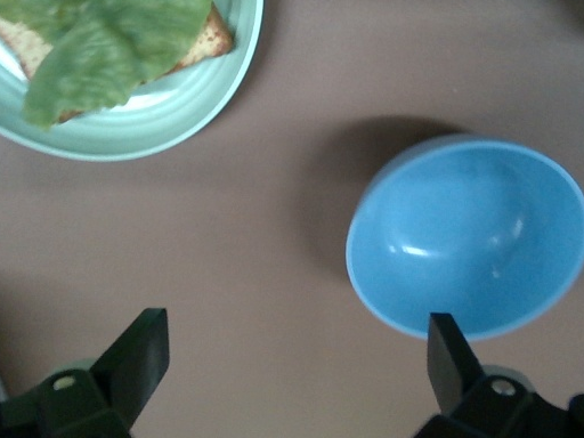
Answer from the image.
**Which side of the image would the blue bowl at pixel (471, 227) move toward on its way to the plate at pixel (171, 107), the left or the right?**
left

**Down or up: in the picture, where is the blue bowl at pixel (471, 227) compared with the plate at pixel (171, 107)?**
down

